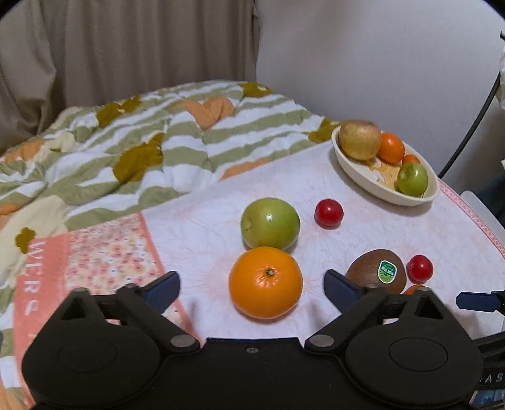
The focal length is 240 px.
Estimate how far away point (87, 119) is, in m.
0.721
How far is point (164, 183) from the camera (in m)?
0.489
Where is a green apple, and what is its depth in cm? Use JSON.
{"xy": [270, 222], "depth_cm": 20.3}
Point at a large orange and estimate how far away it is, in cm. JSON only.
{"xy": [266, 283], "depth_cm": 16.5}
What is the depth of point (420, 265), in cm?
20.9
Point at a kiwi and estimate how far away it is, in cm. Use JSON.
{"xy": [377, 270], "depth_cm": 18.2}
